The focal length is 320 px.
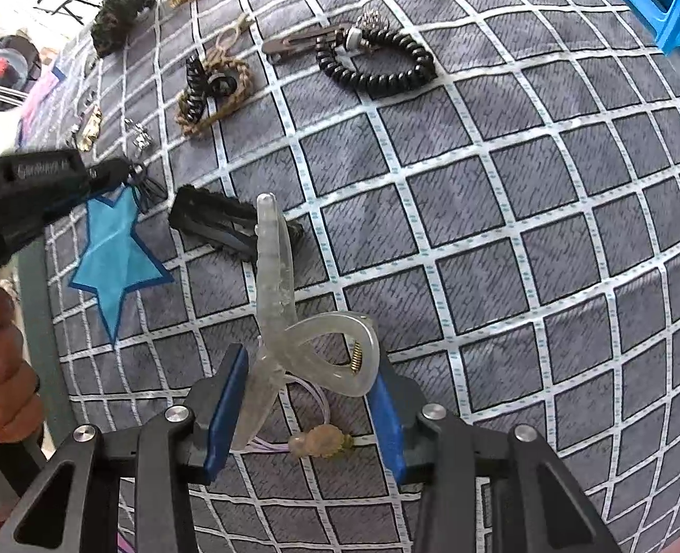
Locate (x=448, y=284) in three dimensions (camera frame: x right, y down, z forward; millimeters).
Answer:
(48, 4, 137)

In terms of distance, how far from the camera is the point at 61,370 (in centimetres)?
21.9

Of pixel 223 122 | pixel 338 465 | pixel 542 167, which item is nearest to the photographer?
pixel 542 167

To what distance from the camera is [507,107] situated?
0.127m

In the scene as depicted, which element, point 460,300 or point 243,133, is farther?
point 243,133

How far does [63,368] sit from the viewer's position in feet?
0.714

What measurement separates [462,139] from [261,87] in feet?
0.383

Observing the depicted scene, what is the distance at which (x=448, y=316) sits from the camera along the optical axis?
0.137 meters

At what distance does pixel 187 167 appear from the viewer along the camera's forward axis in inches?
6.88

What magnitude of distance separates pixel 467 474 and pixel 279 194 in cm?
14.5

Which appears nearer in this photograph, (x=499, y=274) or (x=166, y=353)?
(x=499, y=274)

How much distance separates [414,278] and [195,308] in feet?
0.394

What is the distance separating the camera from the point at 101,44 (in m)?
0.186

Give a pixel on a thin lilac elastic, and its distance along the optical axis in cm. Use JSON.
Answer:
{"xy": [312, 433], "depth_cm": 14.2}

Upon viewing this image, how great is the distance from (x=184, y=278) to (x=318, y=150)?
106 mm

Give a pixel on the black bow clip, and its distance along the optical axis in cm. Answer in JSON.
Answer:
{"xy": [145, 184], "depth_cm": 18.5}

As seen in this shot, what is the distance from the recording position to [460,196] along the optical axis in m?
0.136

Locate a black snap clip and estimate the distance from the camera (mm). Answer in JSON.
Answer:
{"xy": [218, 223], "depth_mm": 163}

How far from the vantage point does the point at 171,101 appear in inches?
7.15

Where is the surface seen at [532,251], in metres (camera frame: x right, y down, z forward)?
(0.088, -0.011, 0.127)
